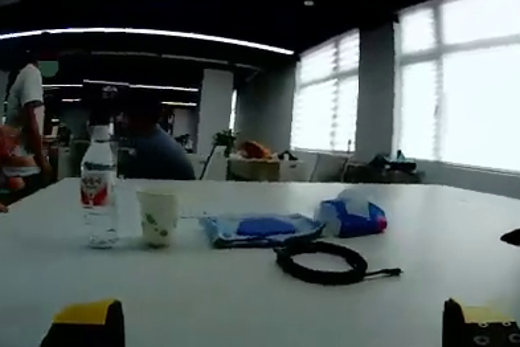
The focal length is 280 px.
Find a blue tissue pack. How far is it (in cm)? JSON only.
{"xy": [249, 229], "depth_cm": 48.0}
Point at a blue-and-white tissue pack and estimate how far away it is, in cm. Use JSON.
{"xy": [349, 216], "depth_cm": 54.3}
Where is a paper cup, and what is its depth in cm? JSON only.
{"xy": [158, 208], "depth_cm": 36.7}
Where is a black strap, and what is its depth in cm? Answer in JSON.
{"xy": [331, 278], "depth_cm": 32.7}
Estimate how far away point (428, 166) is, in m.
2.491
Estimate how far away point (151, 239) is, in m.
0.373
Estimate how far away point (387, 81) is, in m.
3.004
